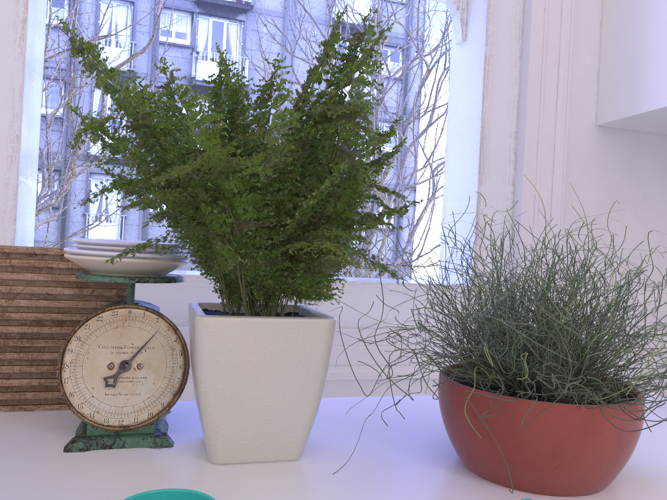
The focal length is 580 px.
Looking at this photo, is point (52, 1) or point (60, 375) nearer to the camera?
point (60, 375)

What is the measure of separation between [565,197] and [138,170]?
1.14 metres

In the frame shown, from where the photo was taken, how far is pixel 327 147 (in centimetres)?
68

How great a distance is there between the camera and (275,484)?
617 mm

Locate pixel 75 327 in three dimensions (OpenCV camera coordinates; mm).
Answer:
(-321, 97, 721)

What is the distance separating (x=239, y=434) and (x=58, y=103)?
4.17 meters

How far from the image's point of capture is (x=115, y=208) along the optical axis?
429cm

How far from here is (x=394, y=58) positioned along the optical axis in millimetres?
4928

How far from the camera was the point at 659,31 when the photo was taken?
4.33 ft

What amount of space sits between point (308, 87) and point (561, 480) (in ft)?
1.67

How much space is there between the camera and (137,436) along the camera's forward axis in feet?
2.34

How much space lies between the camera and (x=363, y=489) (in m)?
0.62

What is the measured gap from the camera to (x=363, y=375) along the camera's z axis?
1.30 metres

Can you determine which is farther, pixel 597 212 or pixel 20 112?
pixel 597 212

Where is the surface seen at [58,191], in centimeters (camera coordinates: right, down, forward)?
(-128, -27, 270)

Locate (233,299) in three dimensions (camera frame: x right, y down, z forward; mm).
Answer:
(-120, 60, 696)

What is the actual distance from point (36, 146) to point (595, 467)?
48.6 inches

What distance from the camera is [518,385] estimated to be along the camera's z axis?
67 centimetres

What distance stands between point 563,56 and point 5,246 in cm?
131

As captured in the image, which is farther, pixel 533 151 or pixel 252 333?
pixel 533 151

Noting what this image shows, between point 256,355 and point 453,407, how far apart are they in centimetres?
23

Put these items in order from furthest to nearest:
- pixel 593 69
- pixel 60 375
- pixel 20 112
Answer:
pixel 593 69
pixel 20 112
pixel 60 375

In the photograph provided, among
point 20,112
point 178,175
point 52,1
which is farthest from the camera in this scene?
point 52,1
